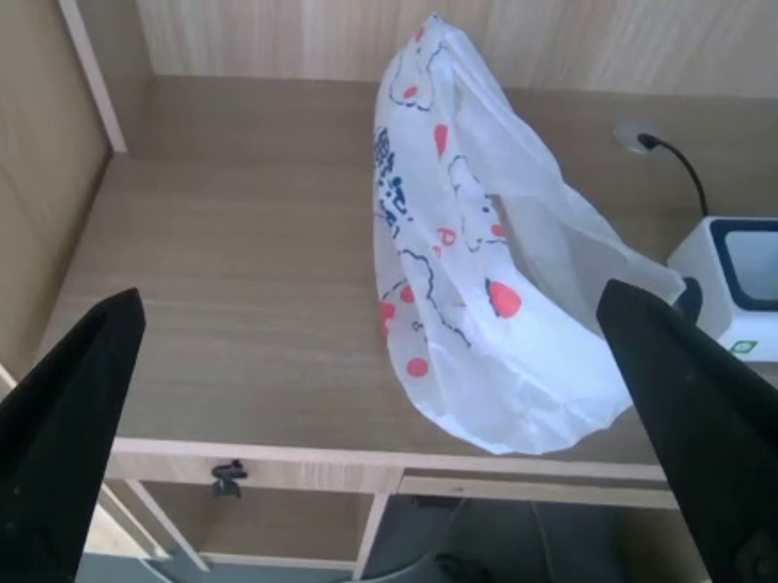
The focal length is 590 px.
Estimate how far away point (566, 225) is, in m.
0.544
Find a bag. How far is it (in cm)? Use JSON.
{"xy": [489, 277], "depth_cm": 40.2}
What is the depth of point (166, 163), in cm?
63.3
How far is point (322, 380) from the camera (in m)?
0.484
